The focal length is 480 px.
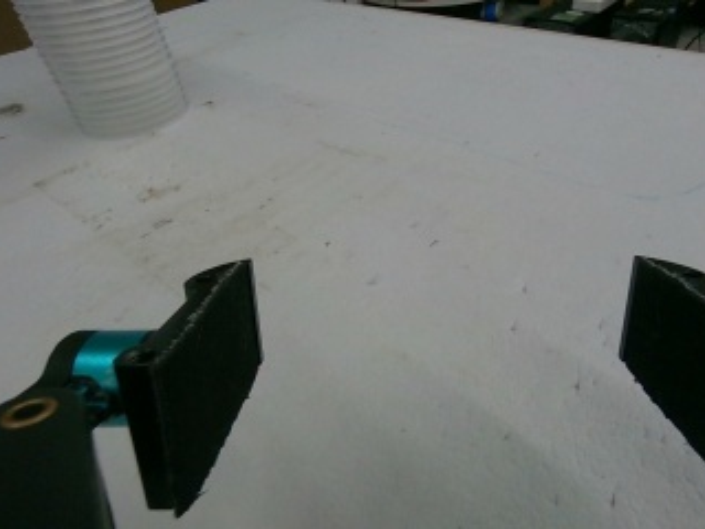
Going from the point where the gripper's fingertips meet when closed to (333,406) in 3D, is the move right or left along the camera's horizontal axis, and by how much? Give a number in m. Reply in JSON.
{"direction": "left", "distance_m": 0.023}

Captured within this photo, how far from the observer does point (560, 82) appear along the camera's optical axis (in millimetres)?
305

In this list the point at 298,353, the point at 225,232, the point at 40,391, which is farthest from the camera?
the point at 225,232

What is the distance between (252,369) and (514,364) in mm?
85

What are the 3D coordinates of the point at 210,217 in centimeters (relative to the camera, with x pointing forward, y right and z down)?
(22.8, -6.6, -2.2)

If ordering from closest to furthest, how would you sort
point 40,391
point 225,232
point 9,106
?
point 40,391 < point 225,232 < point 9,106

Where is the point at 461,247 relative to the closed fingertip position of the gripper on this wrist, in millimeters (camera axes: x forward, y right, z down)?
(79, 27, -13)

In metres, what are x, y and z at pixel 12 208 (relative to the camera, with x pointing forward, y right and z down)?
(0.257, -0.173, -0.029)

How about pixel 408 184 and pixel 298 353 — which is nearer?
pixel 298 353

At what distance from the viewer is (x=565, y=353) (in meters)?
0.146

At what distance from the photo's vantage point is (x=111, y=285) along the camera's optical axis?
19.9 cm

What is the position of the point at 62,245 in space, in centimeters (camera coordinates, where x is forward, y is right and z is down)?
(22.5, -13.0, -0.8)

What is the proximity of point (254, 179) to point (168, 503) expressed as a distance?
0.202 meters

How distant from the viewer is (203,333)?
0.258 ft

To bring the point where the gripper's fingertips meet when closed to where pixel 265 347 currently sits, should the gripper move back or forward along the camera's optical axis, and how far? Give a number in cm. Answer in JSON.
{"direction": "forward", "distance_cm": 5.3}

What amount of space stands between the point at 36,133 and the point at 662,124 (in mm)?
387

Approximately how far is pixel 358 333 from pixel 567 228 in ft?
0.326

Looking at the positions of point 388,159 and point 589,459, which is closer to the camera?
point 589,459

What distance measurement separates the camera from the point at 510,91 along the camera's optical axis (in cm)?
30.3

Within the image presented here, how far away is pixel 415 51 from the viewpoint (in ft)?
1.243

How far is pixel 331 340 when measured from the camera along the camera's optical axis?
0.534ft

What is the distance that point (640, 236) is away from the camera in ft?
0.599

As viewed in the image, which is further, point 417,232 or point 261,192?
point 261,192

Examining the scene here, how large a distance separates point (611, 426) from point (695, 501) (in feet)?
0.080

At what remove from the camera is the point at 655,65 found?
0.312m

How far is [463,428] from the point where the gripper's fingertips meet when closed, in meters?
0.047

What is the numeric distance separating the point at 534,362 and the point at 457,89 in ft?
0.736
